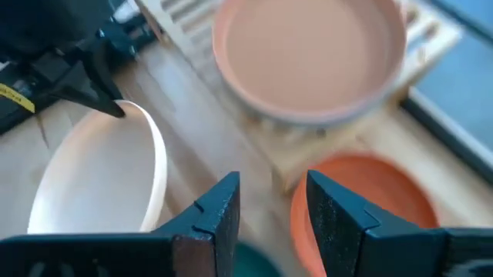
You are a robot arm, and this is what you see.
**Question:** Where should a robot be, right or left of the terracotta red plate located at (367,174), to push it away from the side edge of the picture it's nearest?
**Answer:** right

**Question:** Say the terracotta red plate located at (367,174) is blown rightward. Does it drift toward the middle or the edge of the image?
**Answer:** the edge

